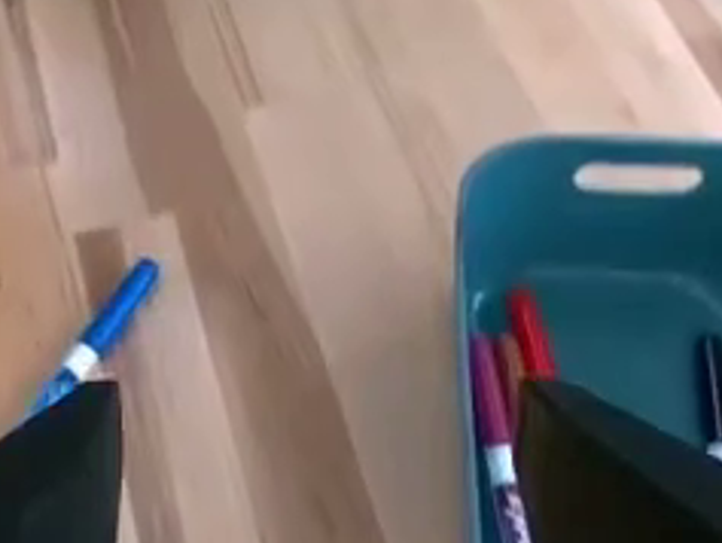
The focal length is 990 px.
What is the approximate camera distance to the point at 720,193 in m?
0.391

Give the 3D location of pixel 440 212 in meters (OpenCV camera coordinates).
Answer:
(0.034, -0.027, 0.446)

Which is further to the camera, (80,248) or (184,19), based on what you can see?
(184,19)

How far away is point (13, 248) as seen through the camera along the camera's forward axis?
16.38 inches

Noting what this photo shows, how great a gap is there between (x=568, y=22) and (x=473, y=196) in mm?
184

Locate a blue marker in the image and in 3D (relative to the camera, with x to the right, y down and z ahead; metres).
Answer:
(108,321), at (-0.103, 0.020, 0.392)

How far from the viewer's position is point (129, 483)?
0.372m

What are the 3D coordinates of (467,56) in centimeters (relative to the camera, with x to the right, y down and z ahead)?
(5.1, -10.6, 49.3)

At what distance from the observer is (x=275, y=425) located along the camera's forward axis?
0.390 metres

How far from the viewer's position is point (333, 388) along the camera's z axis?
15.73 inches

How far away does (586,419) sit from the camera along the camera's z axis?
0.095m

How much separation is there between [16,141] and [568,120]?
0.259 metres

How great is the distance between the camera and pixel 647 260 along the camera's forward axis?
425mm

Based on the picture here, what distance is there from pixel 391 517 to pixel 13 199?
0.214m

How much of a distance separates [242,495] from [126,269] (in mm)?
110

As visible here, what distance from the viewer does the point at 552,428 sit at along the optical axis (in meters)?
0.098

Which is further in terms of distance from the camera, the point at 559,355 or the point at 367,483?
the point at 559,355

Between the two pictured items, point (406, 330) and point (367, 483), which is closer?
point (367, 483)
